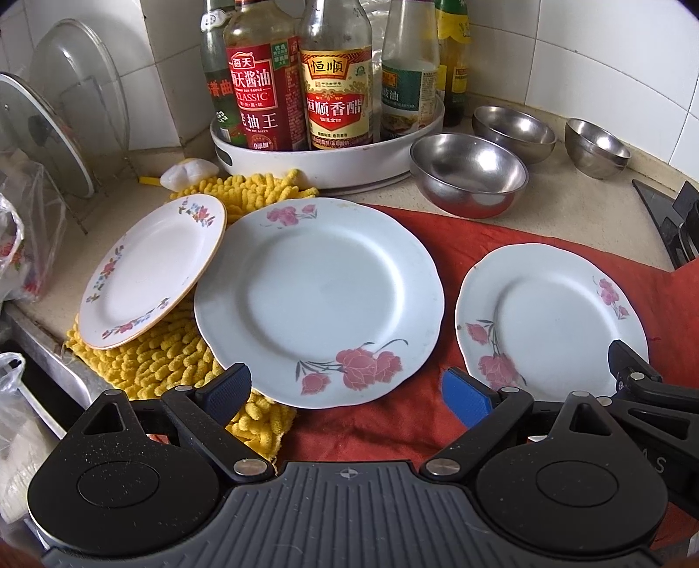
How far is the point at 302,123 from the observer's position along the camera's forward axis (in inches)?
11.36

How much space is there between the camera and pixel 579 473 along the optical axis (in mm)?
48

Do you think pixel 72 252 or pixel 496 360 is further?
pixel 72 252

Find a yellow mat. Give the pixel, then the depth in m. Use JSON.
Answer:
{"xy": [162, 354], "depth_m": 0.210}

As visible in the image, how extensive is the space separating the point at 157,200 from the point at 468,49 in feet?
1.54

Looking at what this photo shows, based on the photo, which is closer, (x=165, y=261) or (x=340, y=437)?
(x=340, y=437)

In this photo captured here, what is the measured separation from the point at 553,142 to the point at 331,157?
0.28 m

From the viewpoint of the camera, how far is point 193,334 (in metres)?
0.22

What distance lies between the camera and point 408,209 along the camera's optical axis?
1.028ft

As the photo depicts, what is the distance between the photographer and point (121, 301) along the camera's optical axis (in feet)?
0.79

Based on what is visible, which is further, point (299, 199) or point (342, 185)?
point (342, 185)

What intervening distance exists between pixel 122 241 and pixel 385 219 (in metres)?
0.27

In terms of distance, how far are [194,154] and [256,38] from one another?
0.22 metres

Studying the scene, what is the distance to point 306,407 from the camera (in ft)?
0.58

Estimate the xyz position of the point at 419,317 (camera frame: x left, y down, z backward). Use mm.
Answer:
(-49, 15, -224)

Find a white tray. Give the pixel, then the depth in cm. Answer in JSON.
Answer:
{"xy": [332, 162], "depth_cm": 28.8}

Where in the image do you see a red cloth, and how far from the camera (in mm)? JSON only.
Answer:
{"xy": [481, 245], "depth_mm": 278}

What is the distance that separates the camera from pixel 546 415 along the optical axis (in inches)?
3.28

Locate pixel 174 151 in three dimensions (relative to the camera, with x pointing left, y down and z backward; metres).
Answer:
(0.231, -0.191, -0.359)

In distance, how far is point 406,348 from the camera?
0.685ft
